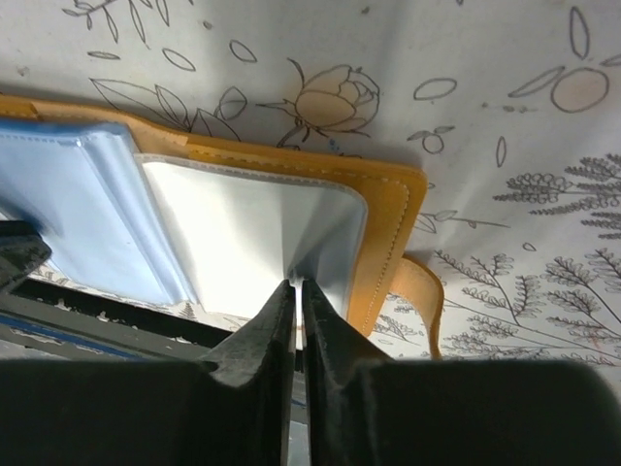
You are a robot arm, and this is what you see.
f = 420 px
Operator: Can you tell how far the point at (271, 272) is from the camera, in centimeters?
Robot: 14.7 cm
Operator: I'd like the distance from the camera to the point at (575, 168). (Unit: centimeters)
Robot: 9.2 cm
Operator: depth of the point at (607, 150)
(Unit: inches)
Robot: 3.4 in
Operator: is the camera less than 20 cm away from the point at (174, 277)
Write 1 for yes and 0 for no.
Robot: 1
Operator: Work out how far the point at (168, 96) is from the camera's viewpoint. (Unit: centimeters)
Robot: 10.0 cm
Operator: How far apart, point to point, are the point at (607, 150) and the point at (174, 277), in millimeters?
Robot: 145 mm
